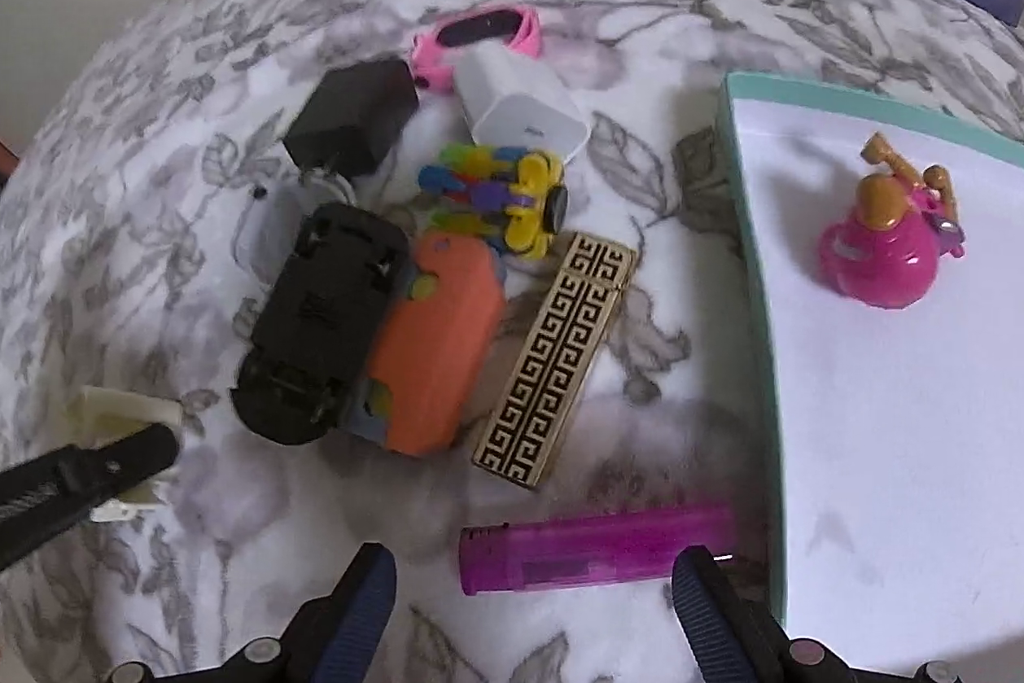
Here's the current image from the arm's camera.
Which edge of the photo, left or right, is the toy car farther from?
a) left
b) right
b
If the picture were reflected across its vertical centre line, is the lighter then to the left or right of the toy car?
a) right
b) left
b
